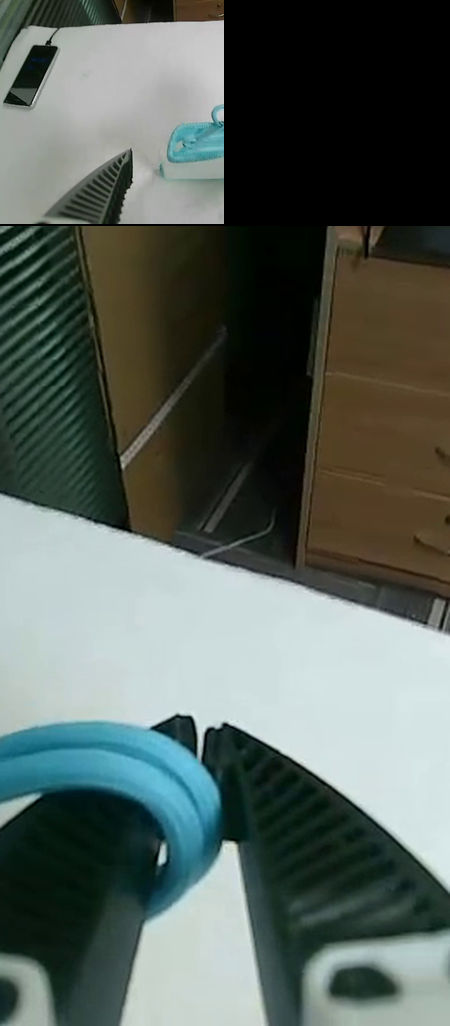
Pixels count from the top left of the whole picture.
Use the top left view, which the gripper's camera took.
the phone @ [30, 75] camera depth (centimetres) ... 42.9
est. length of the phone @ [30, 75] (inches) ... 5.8
